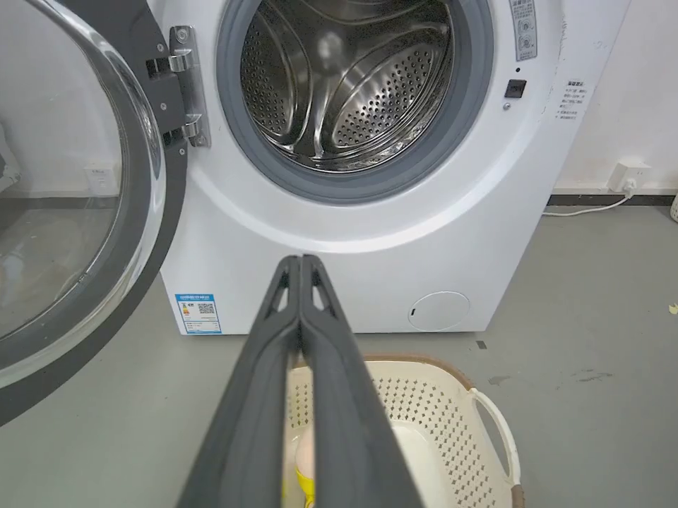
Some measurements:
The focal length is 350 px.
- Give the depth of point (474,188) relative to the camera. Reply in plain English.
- Point (474,188) appears at a camera distance of 524 mm.
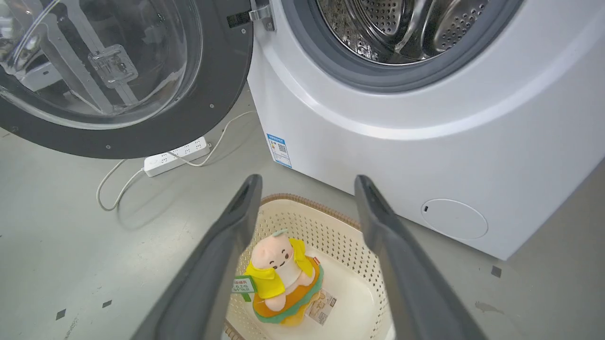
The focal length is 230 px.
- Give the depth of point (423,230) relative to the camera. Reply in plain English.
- Point (423,230) appears at a camera distance of 525 mm.
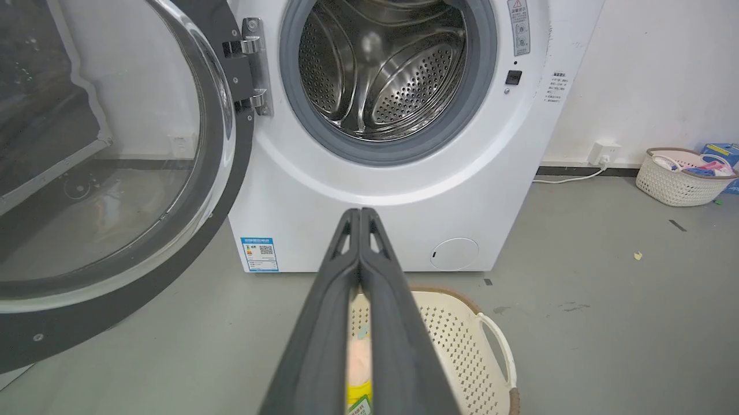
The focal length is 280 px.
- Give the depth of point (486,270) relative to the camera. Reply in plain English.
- Point (486,270) appears at a camera distance of 705 mm.
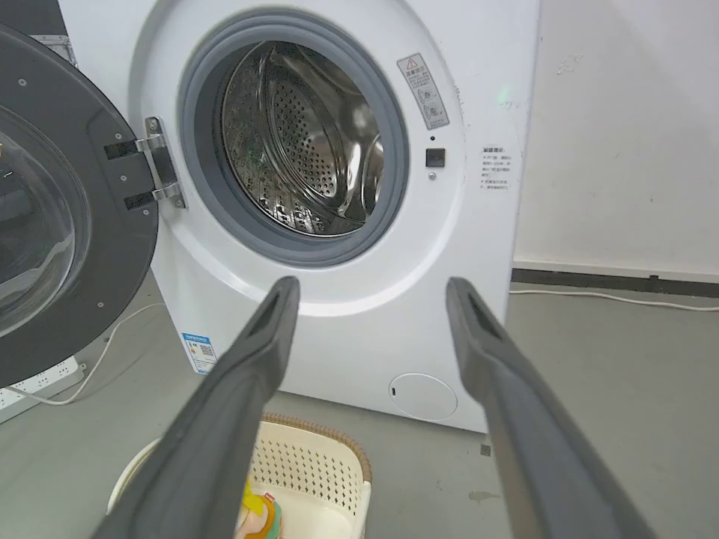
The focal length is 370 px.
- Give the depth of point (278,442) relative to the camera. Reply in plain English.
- Point (278,442) appears at a camera distance of 543 mm.
